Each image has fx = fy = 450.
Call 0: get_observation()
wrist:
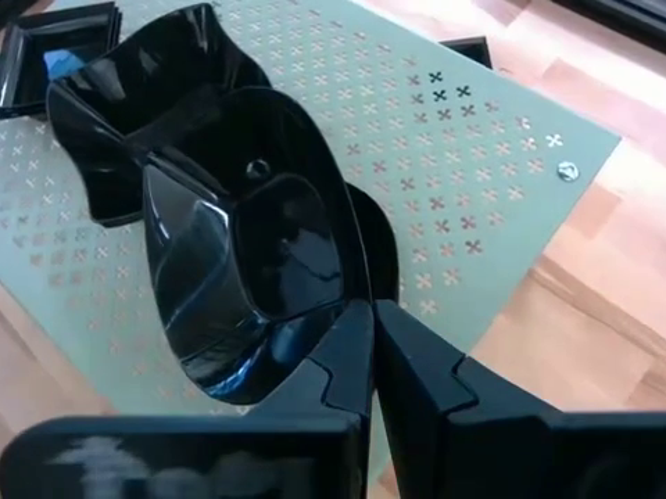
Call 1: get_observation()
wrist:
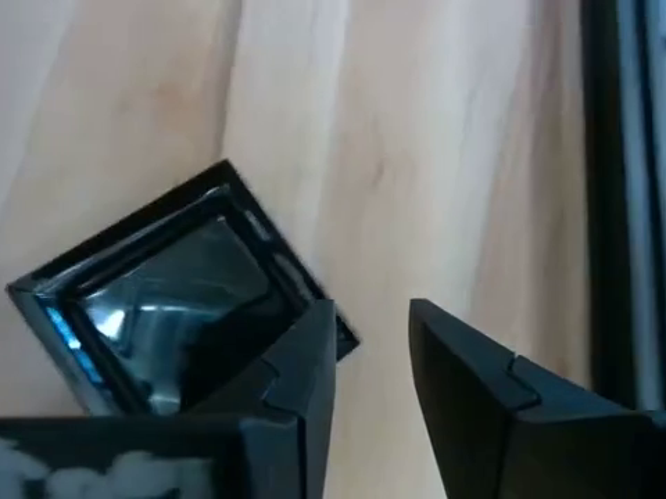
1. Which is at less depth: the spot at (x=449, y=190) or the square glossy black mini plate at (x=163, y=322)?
The square glossy black mini plate at (x=163, y=322)
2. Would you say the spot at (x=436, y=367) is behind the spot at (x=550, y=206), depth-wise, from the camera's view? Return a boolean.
False
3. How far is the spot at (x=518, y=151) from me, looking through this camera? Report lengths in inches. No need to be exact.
6 inches
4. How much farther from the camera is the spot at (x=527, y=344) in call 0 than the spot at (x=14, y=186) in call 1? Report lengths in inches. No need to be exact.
7 inches
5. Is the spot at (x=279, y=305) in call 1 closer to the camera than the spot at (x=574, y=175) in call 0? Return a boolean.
True
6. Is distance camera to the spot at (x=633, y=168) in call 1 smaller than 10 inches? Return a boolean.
True
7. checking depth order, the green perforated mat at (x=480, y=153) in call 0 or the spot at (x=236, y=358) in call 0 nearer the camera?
The spot at (x=236, y=358) in call 0
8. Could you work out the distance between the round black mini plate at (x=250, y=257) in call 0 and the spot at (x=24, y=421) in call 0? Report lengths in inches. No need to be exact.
13 inches
